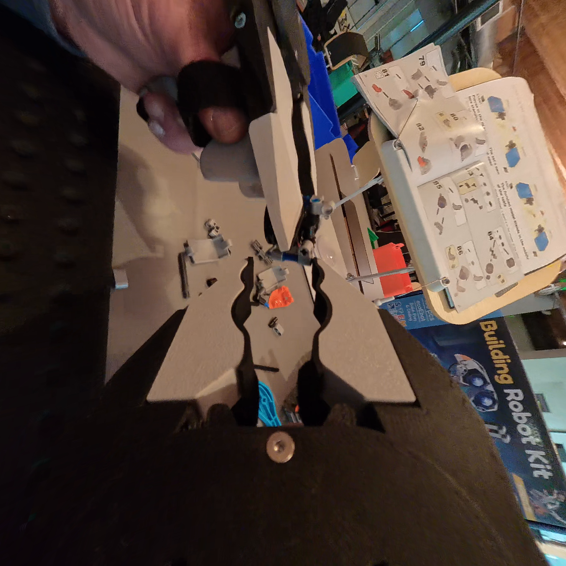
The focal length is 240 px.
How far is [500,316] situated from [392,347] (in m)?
0.407

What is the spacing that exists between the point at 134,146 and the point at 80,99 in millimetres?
47

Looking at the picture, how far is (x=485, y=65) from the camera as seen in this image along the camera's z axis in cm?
442.6

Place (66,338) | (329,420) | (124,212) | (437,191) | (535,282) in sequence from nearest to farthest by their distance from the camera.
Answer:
(329,420)
(66,338)
(124,212)
(437,191)
(535,282)

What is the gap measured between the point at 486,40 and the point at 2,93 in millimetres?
6700

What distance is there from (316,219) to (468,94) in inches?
15.41

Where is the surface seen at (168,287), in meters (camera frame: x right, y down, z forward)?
(-0.101, 0.004, 0.208)

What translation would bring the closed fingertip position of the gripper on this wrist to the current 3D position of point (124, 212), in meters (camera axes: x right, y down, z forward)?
(-0.132, -0.043, 0.044)

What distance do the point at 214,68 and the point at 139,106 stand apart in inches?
3.60

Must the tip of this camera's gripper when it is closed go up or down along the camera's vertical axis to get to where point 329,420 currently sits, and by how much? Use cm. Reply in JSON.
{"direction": "down", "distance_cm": 4.9}

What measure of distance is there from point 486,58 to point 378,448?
6.978 meters

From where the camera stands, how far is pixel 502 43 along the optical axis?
4.377 m

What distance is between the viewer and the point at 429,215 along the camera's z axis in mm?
316

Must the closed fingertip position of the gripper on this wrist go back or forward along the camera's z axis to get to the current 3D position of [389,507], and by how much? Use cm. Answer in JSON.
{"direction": "back", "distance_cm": 11.1}

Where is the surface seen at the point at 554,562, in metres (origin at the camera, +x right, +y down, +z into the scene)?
(4.494, 4.635, 3.932)

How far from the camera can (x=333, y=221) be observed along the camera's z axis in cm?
54.9

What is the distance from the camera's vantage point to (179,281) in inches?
8.60

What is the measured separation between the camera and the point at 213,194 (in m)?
0.281

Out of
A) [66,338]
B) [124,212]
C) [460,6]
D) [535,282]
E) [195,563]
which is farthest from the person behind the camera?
[460,6]

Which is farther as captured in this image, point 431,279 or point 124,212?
point 431,279

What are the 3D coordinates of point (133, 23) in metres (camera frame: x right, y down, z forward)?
(-0.077, -0.133, 0.121)

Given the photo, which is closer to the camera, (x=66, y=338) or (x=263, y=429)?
(x=263, y=429)

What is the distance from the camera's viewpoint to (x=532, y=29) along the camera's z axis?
3.567 meters

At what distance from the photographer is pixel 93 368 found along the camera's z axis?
140mm

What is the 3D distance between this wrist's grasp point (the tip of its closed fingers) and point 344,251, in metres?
0.429

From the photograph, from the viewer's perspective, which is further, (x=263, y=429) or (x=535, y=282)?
(x=535, y=282)

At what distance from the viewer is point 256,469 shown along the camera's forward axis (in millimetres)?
46
